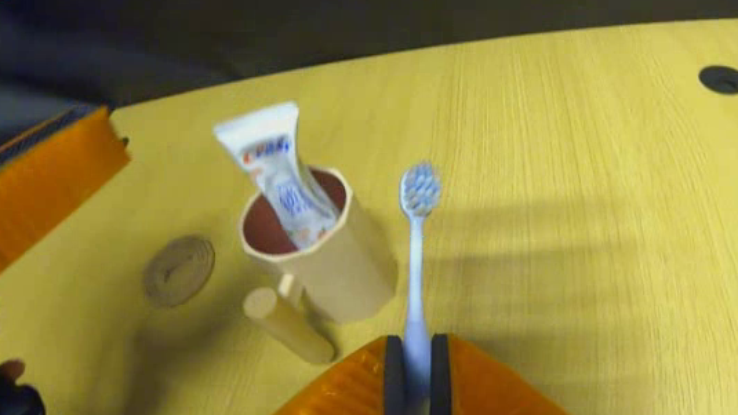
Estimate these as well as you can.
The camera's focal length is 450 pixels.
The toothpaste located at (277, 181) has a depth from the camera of 26 cm.
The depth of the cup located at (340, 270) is 28 cm.
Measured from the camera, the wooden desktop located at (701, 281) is 24 cm away.
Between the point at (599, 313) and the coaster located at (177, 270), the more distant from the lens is the coaster located at (177, 270).
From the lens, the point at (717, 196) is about 27 cm away.
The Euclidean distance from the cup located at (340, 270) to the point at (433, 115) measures 25 cm.
